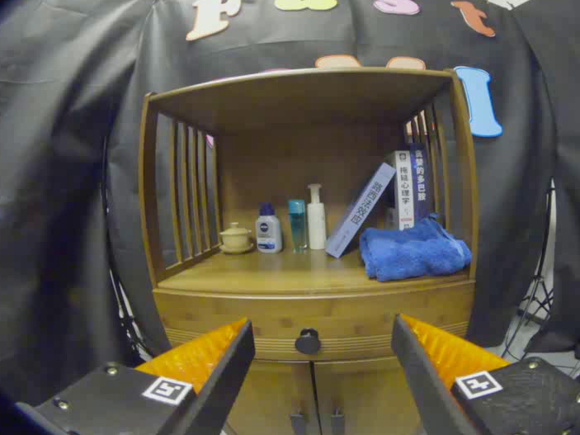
<question>Compare the depth of the spot at [473, 204] and the spot at [290, 415]; which is closer to the camera?
A. the spot at [290, 415]
B. the spot at [473, 204]</question>
<answer>B</answer>
<question>Please compute the straight-line distance between the spot at [271, 342] and the closed drawer located at [318, 322].
A. 91 millimeters
B. 30 millimeters
C. 157 millimeters
D. 53 millimeters</question>
<answer>A</answer>
<question>Let me know the depth of the spot at [323, 39].
A. 710 millimeters
B. 1425 millimeters
C. 2859 millimeters
D. 354 millimeters</question>
<answer>A</answer>
<question>Figure out whether the closed drawer located at [318, 322] or the spot at [295, 280] is nearer the camera.
A. the spot at [295, 280]
B. the closed drawer located at [318, 322]</question>
<answer>B</answer>
<question>Depth reading at the spot at [125, 150]?
A. 740 millimeters
B. 1235 millimeters</question>
<answer>A</answer>
<question>Estimate depth: the spot at [264, 285].
A. 1584 millimeters
B. 433 millimeters
C. 828 millimeters
D. 226 millimeters</question>
<answer>B</answer>
<question>Determine the distance from the spot at [323, 39] to the spot at [264, 285].
A. 867 millimeters
B. 536 millimeters</question>
<answer>A</answer>
